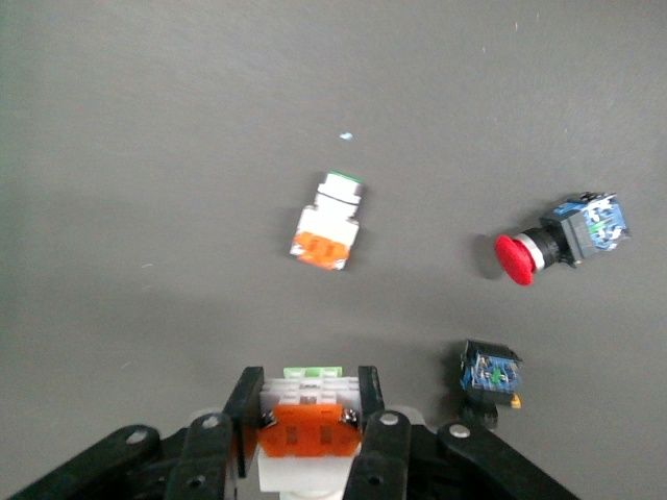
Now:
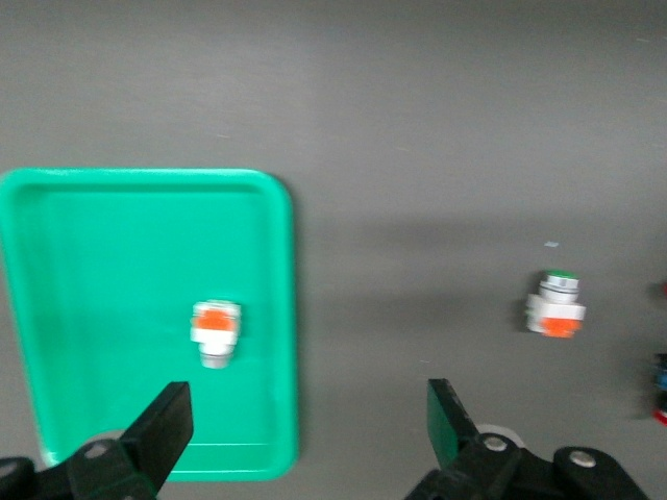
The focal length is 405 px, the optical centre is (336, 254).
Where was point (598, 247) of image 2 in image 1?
[413, 159]
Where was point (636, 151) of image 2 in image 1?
[485, 27]
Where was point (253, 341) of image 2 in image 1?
out of view
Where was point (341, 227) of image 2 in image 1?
[47, 27]
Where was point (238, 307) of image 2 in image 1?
out of view
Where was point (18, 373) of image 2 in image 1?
out of view
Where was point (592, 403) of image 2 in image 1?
hidden
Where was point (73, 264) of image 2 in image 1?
out of view
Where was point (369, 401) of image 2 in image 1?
[66, 305]
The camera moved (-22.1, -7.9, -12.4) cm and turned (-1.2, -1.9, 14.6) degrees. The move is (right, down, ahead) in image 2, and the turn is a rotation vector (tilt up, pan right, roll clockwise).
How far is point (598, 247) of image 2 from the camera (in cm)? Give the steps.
Match in image 1: (413, 159)
Lens distortion: small
Without the rotation = (413, 159) rotated by (1.2, 1.9, -14.6) degrees = (399, 131)
Parallax in x = 399 − 598 = -199 px
Pixels from centre = 399 − 336 = 63 px
Depth = (focal length × move right − pixels from centre × move ahead) ÷ parallax = (405 × (-22.1) − 63 × (-12.4)) ÷ (-199) = (-8950.5 − (-781.2)) ÷ (-199) = -8169.3 ÷ (-199) = 41.1 cm
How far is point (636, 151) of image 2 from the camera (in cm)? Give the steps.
Match in image 1: (485, 27)
Lens distortion: small
Without the rotation = (485, 27) rotated by (1.2, 1.9, -14.6) degrees = (437, -20)
Parallax in x = 437 − 636 = -199 px
Pixels from centre = 437 − 336 = 101 px
Depth = (focal length × move right − pixels from centre × move ahead) ÷ parallax = (405 × (-22.1) − 101 × (-12.4)) ÷ (-199) = (-8950.5 − (-1252.4)) ÷ (-199) = -7698.1 ÷ (-199) = 38.7 cm
